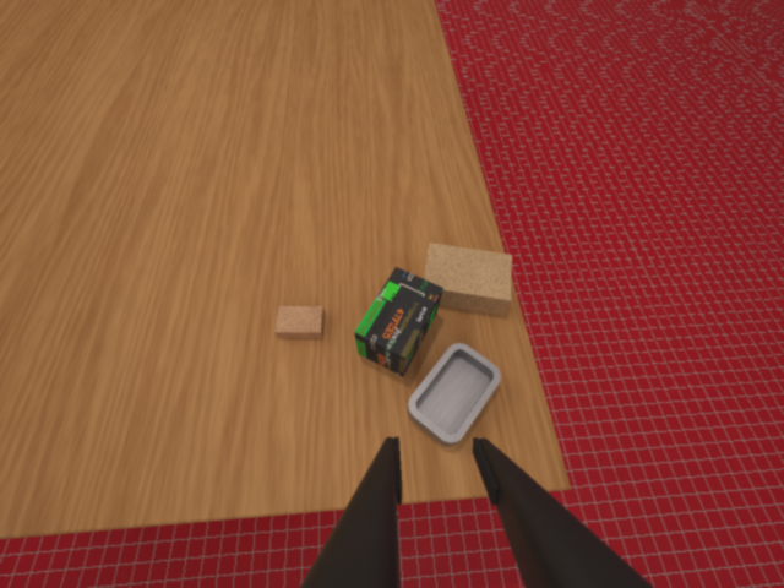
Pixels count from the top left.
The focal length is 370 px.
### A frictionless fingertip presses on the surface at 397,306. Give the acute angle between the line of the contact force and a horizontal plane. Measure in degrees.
90 deg.

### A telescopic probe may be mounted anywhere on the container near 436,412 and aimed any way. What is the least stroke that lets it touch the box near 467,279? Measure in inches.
2.5 inches.

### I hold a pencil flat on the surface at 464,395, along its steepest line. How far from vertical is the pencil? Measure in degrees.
90 deg.

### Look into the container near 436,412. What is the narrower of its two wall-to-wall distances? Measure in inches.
2.1 inches.

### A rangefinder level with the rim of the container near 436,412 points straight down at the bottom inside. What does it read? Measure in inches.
0.8 inches.

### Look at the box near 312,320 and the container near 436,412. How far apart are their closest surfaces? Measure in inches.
5.4 inches.

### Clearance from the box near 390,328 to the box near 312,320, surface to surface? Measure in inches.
2.0 inches.

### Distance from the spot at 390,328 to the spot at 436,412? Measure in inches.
4.4 inches.

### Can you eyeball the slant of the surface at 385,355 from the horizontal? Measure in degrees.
90 deg.

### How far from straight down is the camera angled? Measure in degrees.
30 deg.

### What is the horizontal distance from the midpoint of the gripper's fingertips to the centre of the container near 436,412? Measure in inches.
4.5 inches.

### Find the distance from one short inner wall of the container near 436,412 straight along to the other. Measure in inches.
3.6 inches.

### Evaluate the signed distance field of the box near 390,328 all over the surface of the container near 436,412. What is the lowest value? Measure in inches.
1.0 inches.

